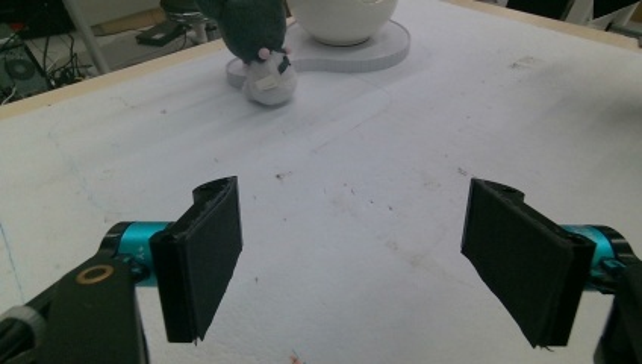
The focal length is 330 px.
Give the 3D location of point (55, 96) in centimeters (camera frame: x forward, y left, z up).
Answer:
(38.4, 31.4, 10.1)

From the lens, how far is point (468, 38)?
45.7cm

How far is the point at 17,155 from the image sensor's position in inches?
10.91

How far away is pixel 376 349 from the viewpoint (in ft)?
0.551

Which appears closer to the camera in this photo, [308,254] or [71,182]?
[308,254]

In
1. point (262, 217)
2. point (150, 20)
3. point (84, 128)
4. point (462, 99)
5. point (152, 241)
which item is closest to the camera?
point (152, 241)

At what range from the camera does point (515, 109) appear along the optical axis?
0.327 m

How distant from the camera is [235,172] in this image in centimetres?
26.2

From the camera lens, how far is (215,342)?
0.558 ft

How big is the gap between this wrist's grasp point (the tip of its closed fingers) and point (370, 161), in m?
0.162

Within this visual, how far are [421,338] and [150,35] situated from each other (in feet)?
7.686

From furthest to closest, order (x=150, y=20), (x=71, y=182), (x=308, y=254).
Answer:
1. (x=150, y=20)
2. (x=71, y=182)
3. (x=308, y=254)

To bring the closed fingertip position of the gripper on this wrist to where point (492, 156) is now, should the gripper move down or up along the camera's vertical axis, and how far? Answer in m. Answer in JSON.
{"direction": "up", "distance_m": 0.029}

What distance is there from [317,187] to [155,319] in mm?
134

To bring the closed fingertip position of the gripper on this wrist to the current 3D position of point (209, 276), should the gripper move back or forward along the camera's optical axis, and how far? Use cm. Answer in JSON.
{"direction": "back", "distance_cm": 3.5}

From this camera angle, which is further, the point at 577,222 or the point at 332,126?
the point at 332,126

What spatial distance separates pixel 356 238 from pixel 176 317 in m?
0.156

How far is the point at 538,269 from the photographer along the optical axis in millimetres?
73

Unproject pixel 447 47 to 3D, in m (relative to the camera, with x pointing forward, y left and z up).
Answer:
(0.435, -0.168, 0.179)

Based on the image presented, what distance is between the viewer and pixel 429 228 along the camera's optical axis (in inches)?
8.77

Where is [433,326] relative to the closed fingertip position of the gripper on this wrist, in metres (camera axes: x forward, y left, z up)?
(0.062, -0.051, -0.070)

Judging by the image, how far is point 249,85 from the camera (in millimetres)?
316

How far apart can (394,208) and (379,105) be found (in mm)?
137

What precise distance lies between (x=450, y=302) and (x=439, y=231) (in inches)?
1.98

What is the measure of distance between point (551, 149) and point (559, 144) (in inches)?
0.46

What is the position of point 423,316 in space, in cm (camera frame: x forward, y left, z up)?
(18.0, -5.6, -7.4)

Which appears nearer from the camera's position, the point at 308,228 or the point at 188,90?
the point at 308,228
